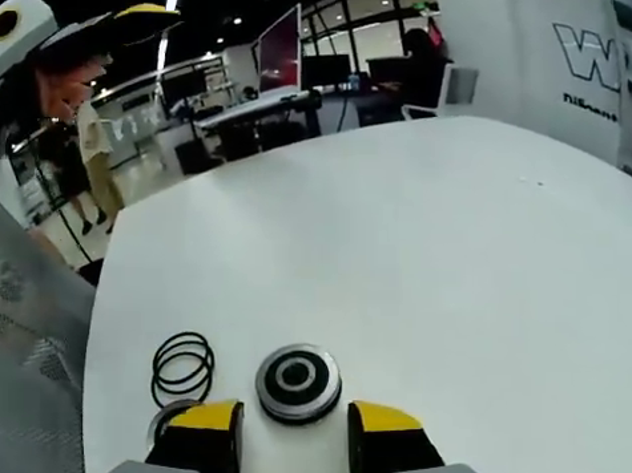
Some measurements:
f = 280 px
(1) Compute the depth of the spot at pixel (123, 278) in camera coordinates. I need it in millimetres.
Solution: Close to 251 millimetres.
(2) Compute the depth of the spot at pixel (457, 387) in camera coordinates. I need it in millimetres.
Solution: Close to 122 millimetres.
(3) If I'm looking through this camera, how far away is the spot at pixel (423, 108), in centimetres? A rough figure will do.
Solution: The spot at pixel (423, 108) sits about 158 centimetres away.
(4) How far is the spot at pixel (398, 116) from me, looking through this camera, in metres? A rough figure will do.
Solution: The camera is 1.82 metres from the spot at pixel (398, 116).
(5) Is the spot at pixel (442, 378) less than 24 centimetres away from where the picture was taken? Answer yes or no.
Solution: Yes.
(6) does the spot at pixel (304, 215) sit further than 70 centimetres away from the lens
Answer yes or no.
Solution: No.
